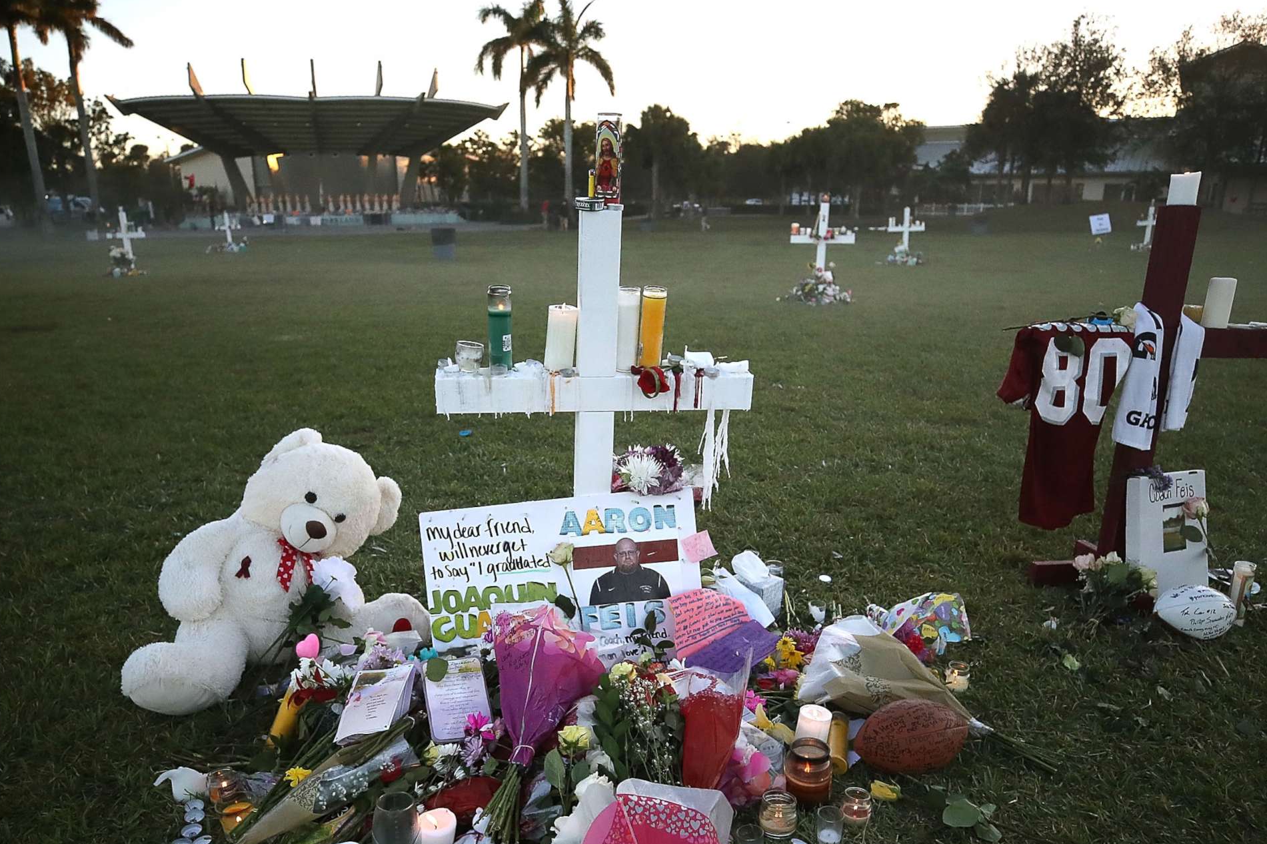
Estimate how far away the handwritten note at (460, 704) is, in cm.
300.2
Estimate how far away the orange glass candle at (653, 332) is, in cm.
341.0
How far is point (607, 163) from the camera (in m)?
3.205
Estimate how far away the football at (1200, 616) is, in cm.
389.8
